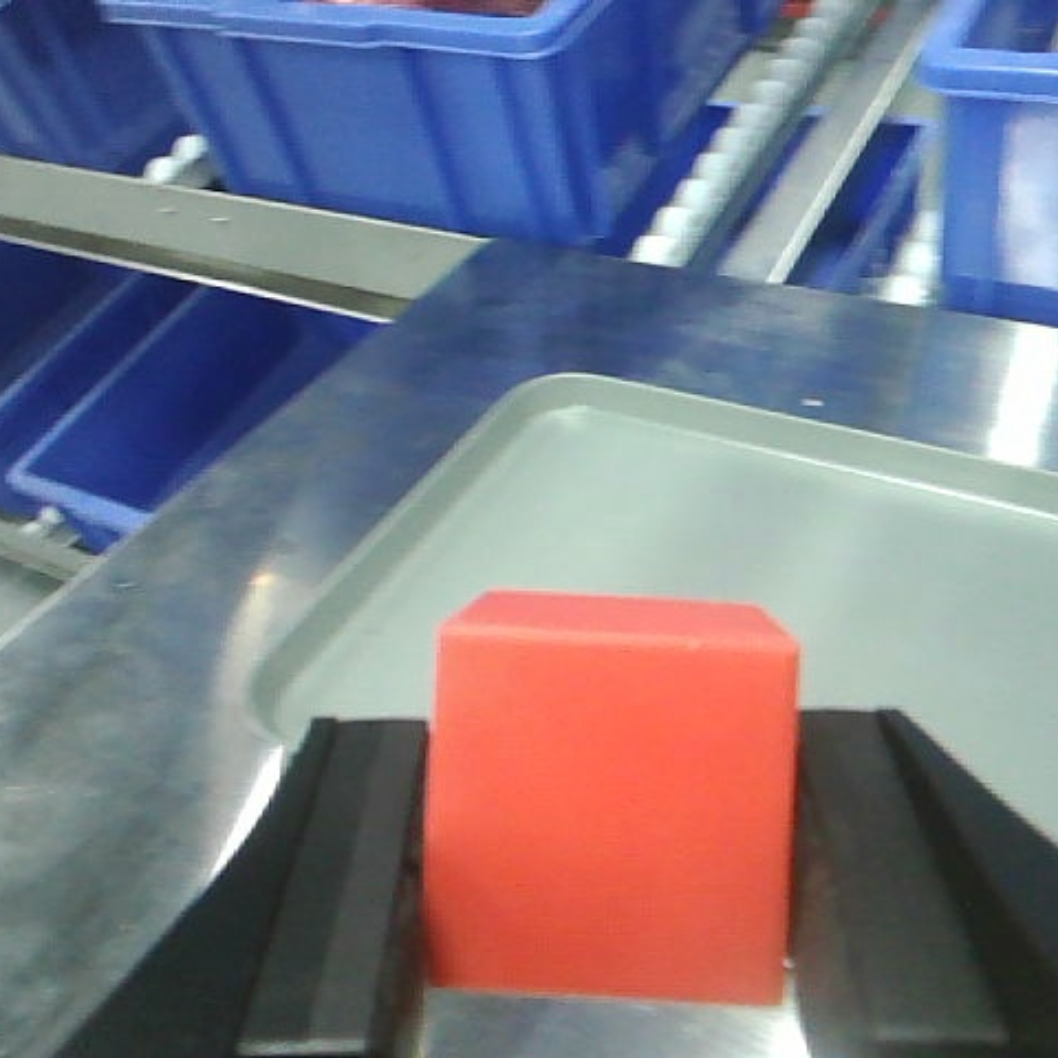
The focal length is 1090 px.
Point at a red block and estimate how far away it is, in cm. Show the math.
Location: (611, 796)
Edge pixels: (426, 787), (794, 806)
Size in the image = sqrt((794 - 426)**2 + (806 - 787)**2) = 368 px
Real size ~ 3.4 cm
Depth = focal length * real size / size in the image = 1090 * 3.4 / 368 = 10.1 cm
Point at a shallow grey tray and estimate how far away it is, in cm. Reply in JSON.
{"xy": [871, 549], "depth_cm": 44.6}
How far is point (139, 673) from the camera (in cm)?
44.9
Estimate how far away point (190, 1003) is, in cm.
7.3
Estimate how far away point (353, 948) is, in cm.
8.1
